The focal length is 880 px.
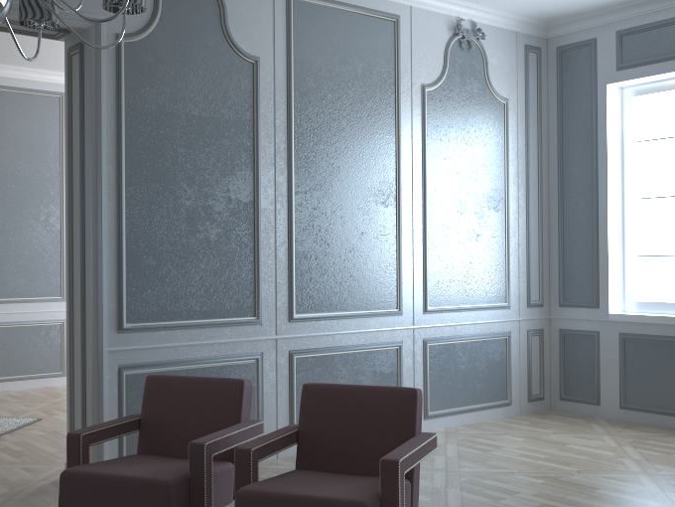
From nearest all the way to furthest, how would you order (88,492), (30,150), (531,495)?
(88,492) < (531,495) < (30,150)

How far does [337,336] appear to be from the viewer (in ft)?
16.7

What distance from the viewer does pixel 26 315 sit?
7.62 metres

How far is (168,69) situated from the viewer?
4.44m

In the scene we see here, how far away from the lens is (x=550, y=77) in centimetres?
628

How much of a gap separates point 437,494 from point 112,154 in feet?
7.28

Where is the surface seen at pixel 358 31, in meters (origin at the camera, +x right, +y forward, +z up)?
(0.13, 5.22, 1.31)

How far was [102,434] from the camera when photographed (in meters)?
3.30

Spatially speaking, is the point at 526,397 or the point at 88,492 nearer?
the point at 88,492

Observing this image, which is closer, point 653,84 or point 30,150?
point 653,84

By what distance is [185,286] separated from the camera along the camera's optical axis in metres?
4.49

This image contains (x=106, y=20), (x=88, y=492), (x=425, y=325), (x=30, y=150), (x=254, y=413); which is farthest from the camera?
(x=30, y=150)

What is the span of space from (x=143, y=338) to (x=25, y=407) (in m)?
2.80

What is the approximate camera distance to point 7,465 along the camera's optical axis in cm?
473

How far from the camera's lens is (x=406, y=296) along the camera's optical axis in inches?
214

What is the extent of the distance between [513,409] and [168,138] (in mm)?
3084

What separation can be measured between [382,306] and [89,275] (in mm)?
1833

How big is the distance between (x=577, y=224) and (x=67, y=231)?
136 inches

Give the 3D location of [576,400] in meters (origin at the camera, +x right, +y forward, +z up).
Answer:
(1.66, 6.09, -1.02)

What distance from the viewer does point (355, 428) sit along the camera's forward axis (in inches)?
123

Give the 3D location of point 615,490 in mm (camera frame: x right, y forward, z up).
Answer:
(1295, 4065, -1101)

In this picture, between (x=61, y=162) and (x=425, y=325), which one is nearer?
(x=425, y=325)

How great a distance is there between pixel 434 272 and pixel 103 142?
2293 millimetres
